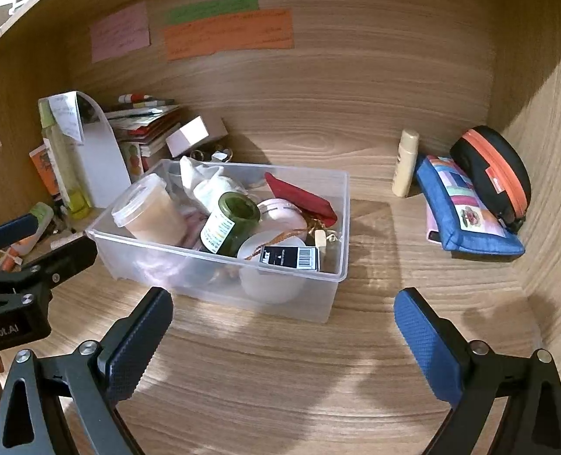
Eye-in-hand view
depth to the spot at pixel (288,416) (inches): 6.6
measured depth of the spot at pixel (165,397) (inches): 6.9
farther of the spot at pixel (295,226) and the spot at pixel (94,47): spot at pixel (94,47)
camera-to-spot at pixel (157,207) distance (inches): 9.4
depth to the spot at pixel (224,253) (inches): 9.6
